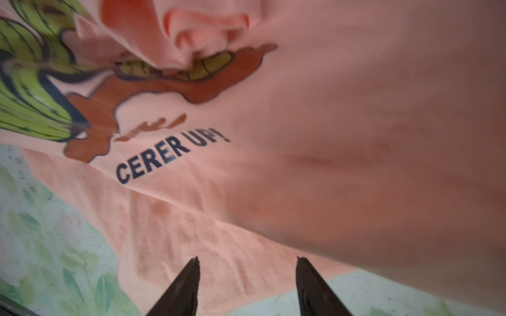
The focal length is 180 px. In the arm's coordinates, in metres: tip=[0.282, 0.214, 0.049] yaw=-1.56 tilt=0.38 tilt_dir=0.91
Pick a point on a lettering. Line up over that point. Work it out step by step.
Lettering: at (169, 156)
Going straight down, the gripper lands at: (261, 229)
Error right in the image ~ -0.067 m
Error up in the image ~ 0.047 m
Image right, in the arm's axes = (cos(yaw), sin(yaw)) = (cos(-1.56), sin(-1.56)) = (0.011, -1.000)
Image up, in the arm's axes = (-sin(yaw), cos(yaw)) = (1.000, 0.011)
Move = error right * image right + error up * image up = -0.067 * (0.011, -1.000) + 0.047 * (1.000, 0.011) = (0.046, 0.068) m
Goal = tip + move = (0.282, 0.214) + (0.046, 0.068) = (0.328, 0.282) m
Length of the move = sqrt(0.046**2 + 0.068**2) = 0.082 m
Lined up before the move (within 0.02 m)? 0.082 >= 0.02, so no
